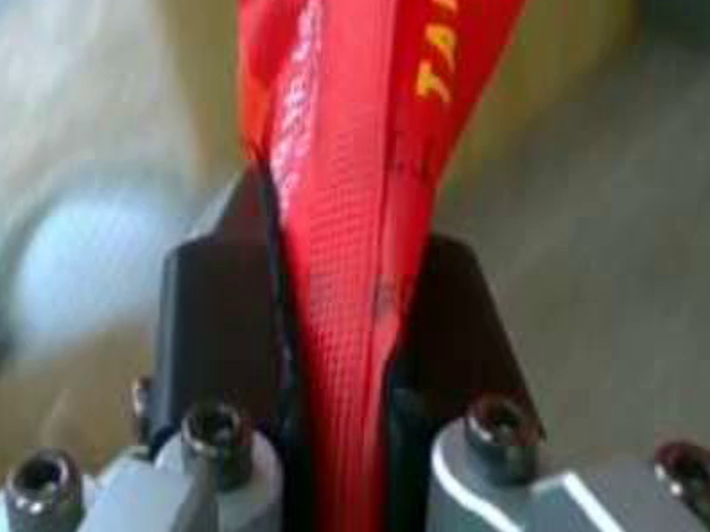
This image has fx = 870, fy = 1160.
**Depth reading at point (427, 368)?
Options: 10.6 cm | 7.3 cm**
10.6 cm

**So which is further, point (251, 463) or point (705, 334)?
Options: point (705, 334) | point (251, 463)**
point (705, 334)

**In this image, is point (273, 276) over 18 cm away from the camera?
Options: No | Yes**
No

